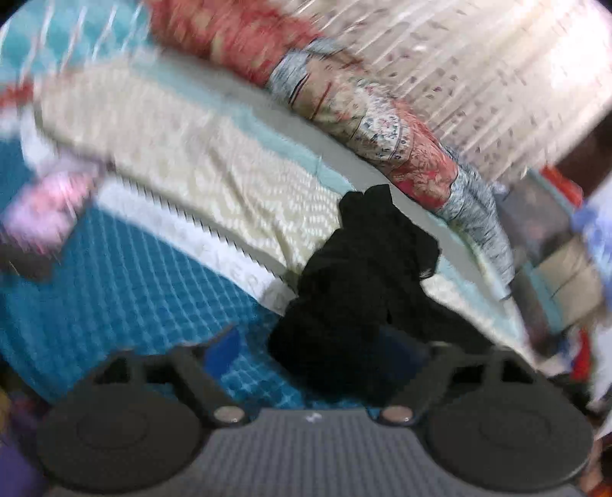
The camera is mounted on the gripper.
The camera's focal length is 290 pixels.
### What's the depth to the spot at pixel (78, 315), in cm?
That's 14.1 centimetres.

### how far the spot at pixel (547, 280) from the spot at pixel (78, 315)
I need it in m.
1.353 metres or so.

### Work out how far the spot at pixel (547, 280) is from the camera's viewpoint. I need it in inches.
Approximately 34.5 inches.

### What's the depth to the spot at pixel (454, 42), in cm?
The depth is 91.9 centimetres.

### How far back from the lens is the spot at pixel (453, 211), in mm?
Maybe 857 millimetres.

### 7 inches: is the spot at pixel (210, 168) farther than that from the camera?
yes

